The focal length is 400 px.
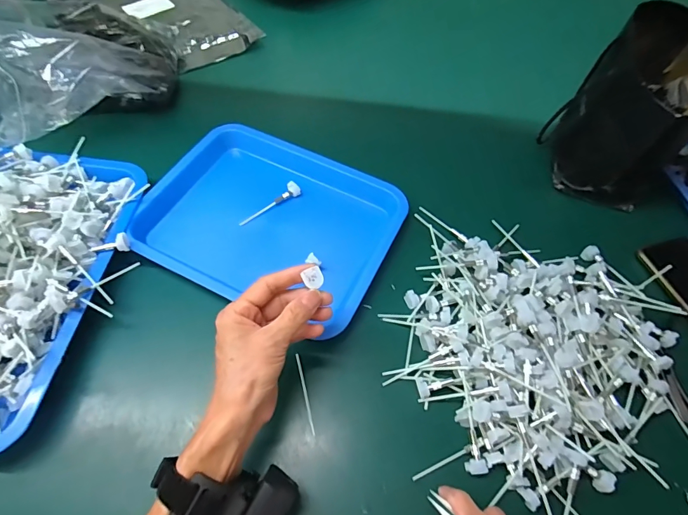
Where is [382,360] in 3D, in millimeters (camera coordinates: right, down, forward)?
(40, 106, 415)

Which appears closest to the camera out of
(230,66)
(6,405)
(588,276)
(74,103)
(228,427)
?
(228,427)

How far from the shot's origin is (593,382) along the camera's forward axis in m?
0.39

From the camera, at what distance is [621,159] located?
482 mm

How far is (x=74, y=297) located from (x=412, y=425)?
1.143 ft

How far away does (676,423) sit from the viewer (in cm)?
40.0

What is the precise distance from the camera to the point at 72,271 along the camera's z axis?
0.42 metres

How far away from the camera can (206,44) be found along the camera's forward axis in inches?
27.44

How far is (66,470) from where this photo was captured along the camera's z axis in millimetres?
376

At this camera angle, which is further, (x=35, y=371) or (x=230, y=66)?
(x=230, y=66)

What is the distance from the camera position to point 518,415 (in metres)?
0.36

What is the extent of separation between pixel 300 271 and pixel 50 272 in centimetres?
26.2

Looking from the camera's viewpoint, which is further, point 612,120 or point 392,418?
point 612,120

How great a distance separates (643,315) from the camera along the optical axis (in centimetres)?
44.7

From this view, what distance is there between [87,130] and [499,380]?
604 mm

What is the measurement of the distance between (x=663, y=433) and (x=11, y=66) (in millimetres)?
780

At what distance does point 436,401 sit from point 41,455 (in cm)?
37.1

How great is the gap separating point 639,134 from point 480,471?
15.81 inches

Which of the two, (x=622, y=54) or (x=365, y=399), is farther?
(x=622, y=54)

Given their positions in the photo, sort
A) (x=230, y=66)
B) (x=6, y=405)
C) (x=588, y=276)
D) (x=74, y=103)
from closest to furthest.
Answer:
(x=6, y=405), (x=588, y=276), (x=74, y=103), (x=230, y=66)

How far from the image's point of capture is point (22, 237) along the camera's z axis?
405 millimetres

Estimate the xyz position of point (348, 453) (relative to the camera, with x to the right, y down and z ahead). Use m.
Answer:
(0.004, 0.180, 0.369)

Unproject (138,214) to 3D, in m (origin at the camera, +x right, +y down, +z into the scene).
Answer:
(-0.236, -0.049, 0.464)
